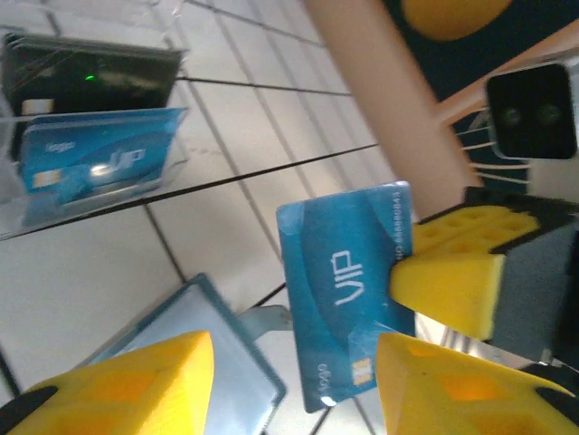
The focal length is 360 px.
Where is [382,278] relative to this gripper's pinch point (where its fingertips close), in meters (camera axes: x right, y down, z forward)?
(0.036, -0.011, 0.047)

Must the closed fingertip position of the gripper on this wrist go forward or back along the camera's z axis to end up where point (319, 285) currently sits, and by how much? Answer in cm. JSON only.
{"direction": "forward", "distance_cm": 3.7}

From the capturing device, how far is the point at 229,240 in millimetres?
275

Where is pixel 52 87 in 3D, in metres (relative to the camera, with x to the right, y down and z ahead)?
(-0.101, -0.057, 0.153)

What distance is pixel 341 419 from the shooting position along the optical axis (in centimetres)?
28.5

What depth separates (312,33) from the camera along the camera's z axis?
62.1 centimetres

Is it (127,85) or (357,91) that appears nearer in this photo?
(127,85)

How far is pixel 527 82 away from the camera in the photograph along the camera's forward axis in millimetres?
150

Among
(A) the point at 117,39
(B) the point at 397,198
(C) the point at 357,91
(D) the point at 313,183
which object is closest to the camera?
(B) the point at 397,198

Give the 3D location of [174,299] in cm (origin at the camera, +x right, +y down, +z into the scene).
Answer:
(-6.9, 4.9, 21.7)

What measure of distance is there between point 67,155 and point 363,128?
517 millimetres

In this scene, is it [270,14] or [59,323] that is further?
[270,14]

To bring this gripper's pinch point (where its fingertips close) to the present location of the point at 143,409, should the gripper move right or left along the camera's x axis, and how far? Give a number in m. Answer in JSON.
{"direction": "left", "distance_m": 0.025}

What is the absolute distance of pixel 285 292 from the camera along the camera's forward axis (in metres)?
0.298

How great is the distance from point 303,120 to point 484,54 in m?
0.352

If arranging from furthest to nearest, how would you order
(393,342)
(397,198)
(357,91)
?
(357,91) → (397,198) → (393,342)

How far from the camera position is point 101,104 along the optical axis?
17.8cm

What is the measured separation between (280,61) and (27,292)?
411 mm

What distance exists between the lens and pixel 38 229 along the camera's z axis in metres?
0.181

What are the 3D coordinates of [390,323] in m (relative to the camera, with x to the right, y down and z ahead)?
(0.042, 0.043, 0.145)

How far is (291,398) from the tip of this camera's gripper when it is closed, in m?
0.188

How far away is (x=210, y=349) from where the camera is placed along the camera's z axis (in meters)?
0.092

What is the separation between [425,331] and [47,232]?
0.444 metres

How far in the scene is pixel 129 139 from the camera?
0.633 feet

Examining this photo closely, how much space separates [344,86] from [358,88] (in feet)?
0.205

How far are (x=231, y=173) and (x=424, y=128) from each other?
460mm

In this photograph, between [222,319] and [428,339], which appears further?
[428,339]
